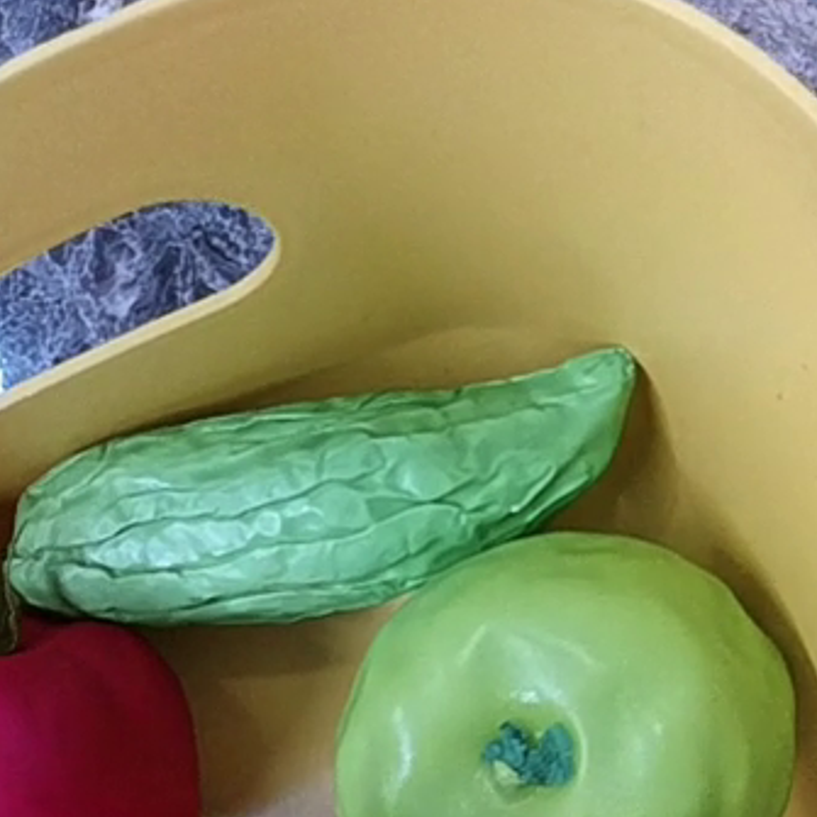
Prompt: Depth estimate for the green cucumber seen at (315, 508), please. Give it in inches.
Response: 5.5

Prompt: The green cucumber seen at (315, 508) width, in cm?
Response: 3.8

